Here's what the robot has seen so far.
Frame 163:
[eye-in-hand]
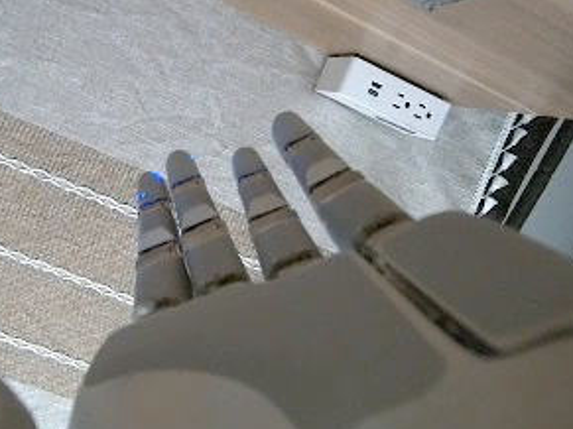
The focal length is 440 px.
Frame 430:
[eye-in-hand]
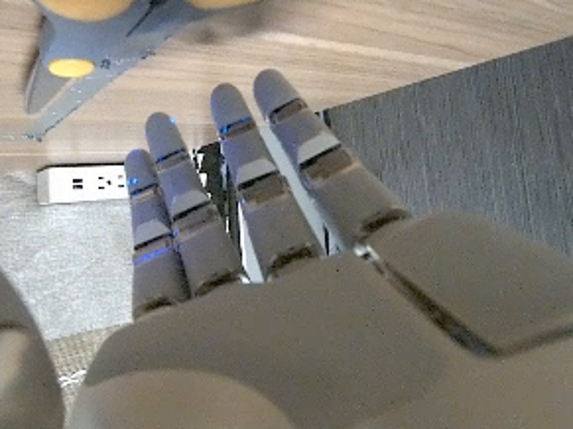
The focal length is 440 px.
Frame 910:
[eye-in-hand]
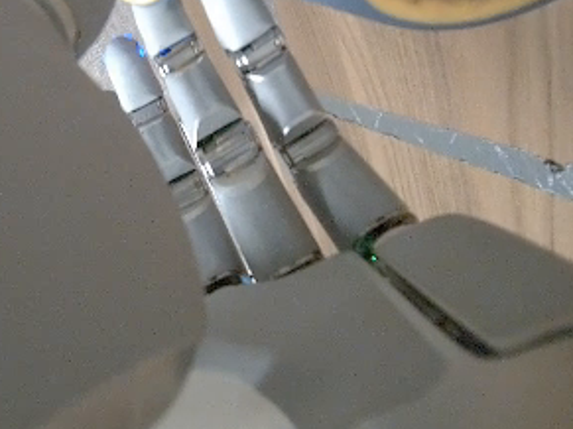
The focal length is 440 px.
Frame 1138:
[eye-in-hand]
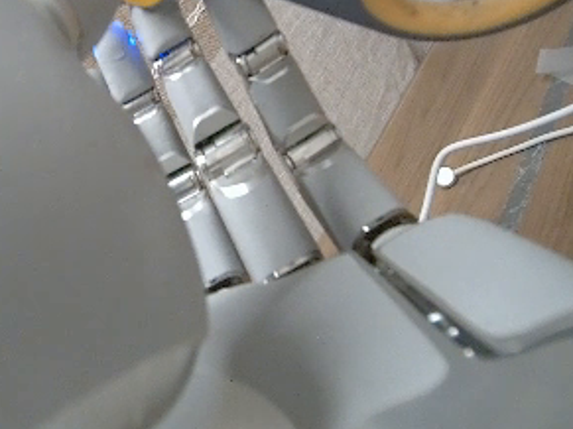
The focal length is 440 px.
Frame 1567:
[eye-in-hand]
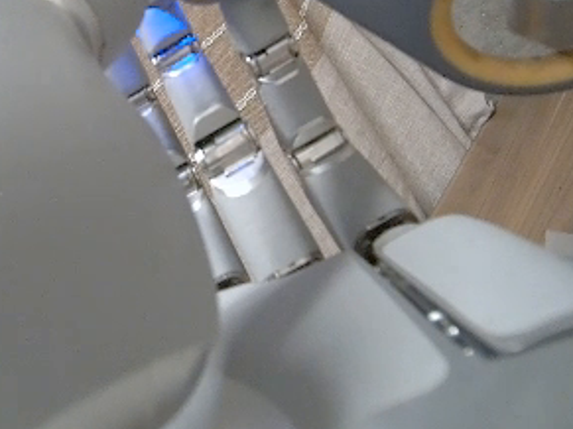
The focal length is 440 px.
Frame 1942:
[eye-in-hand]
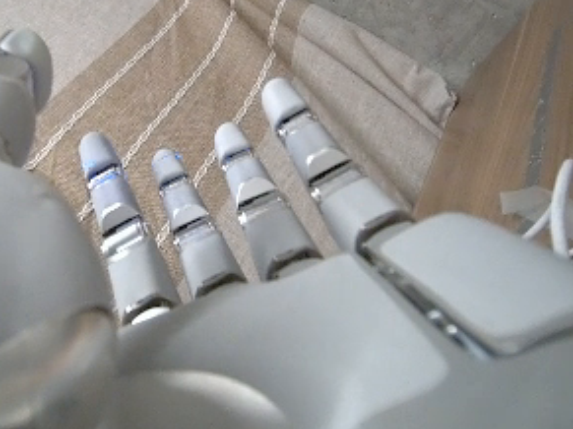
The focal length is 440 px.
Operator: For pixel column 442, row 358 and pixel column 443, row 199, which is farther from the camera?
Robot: pixel column 443, row 199
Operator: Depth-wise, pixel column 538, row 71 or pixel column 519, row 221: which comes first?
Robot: pixel column 519, row 221
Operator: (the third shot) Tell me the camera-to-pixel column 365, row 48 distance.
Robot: 10.8 inches
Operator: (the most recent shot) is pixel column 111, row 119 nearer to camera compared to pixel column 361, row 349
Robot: no
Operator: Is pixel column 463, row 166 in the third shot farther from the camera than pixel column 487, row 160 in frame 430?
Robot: no
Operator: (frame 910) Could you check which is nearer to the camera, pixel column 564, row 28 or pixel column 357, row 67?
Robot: pixel column 564, row 28
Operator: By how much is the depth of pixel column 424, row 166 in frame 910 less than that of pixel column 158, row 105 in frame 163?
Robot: 9.2 inches
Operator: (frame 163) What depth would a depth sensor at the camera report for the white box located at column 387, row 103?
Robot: 22.1 inches
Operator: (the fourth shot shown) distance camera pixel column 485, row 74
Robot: 21.1 inches
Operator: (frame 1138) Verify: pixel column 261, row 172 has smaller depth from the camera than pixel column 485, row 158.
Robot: yes
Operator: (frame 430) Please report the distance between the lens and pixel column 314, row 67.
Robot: 10.1 inches
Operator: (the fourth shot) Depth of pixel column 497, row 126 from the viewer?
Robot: 17.7 inches
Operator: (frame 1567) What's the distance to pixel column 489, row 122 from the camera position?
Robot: 34.2 inches
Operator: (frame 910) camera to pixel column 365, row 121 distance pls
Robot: 12.5 inches
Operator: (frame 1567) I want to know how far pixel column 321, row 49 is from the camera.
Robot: 31.8 inches
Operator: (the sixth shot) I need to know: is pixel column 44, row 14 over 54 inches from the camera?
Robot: no
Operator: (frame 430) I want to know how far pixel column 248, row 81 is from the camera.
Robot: 10.4 inches
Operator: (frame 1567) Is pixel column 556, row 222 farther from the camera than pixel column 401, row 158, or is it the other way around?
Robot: pixel column 401, row 158
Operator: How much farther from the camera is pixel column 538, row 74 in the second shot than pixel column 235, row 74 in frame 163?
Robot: 34.0 inches
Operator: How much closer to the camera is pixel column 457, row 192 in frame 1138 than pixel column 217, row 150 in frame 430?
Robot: 12.0 inches
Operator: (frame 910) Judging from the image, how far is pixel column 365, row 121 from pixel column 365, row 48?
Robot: 2.1 inches
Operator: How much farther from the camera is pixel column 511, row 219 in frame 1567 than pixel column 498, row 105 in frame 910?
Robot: 12.0 inches
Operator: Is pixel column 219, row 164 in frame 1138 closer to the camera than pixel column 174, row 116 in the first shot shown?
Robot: yes
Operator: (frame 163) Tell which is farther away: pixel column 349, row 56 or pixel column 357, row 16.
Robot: pixel column 349, row 56
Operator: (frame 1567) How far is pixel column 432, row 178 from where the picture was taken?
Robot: 31.9 inches
